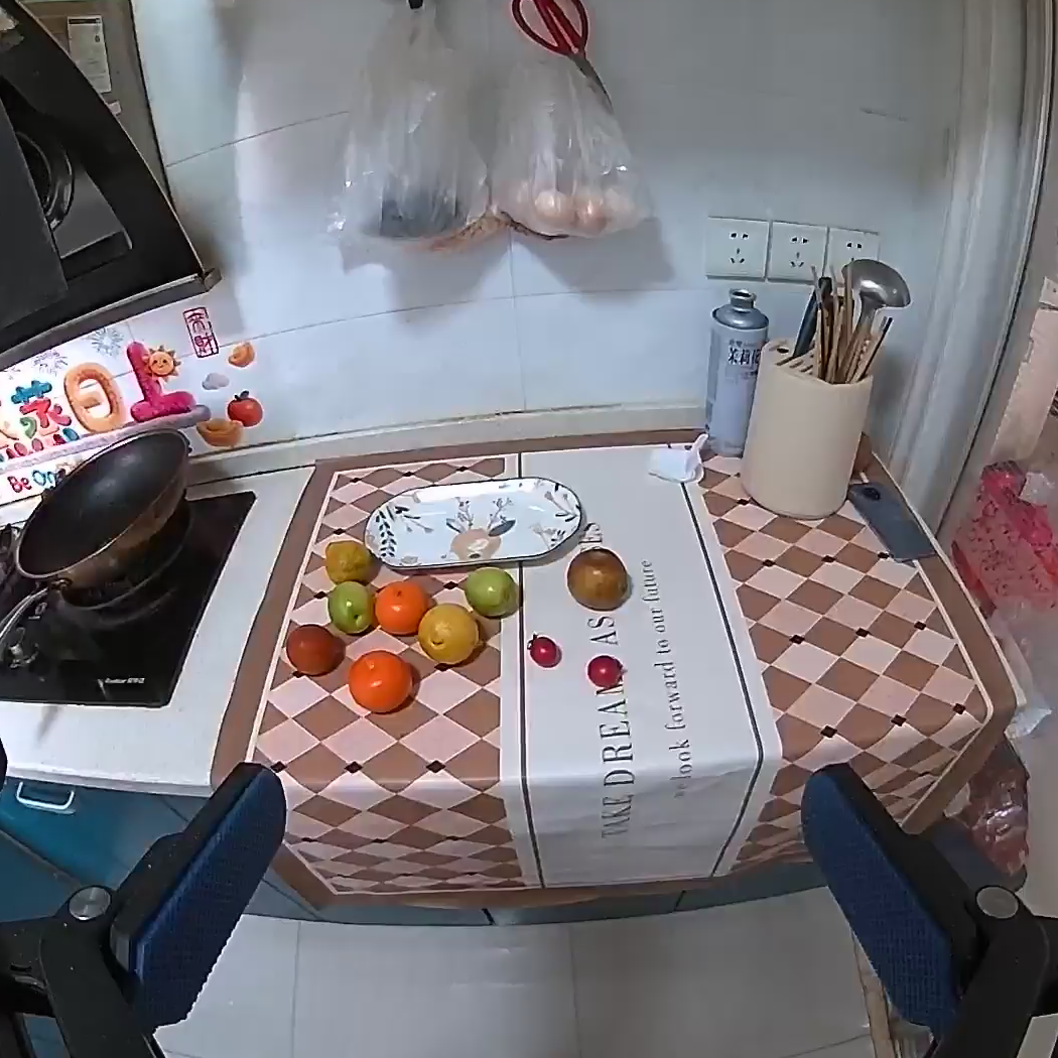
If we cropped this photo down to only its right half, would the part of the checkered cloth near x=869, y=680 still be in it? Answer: Yes
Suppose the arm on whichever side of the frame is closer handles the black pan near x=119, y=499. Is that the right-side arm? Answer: No
